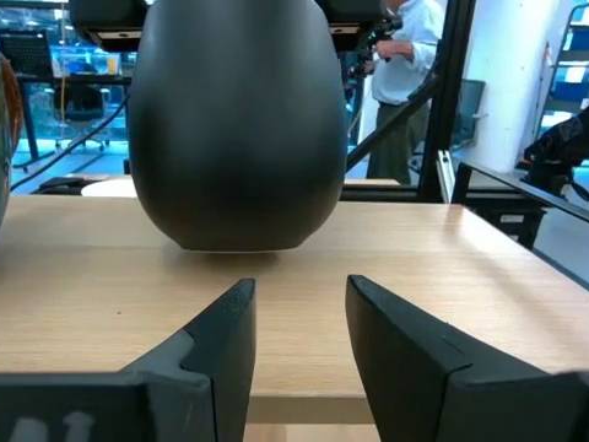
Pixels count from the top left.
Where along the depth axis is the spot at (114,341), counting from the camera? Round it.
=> 14 centimeters
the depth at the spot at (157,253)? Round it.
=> 21 centimeters
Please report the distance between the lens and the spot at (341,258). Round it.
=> 22 centimeters
